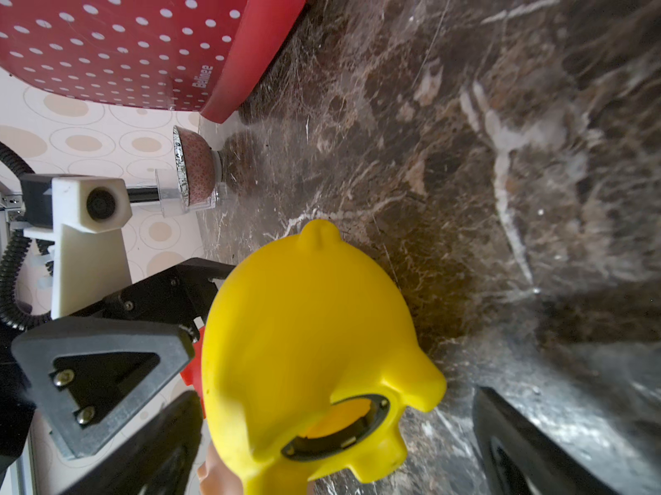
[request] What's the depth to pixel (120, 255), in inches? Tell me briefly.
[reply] Seen from the camera, pixel (120, 255) lies at a depth of 8.1 inches.
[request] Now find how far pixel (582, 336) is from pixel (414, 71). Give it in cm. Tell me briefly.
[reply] Going straight from pixel (414, 71) to pixel (582, 336) covers 11.4 centimetres.
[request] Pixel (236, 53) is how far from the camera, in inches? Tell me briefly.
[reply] Along the camera's viewing axis, pixel (236, 53) is 7.9 inches out.
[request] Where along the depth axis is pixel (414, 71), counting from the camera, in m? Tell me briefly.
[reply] The estimated depth of pixel (414, 71) from the camera is 0.122 metres.
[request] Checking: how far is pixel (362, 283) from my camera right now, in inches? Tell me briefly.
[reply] The distance from the camera to pixel (362, 283) is 4.4 inches.
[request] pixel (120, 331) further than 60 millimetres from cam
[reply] yes
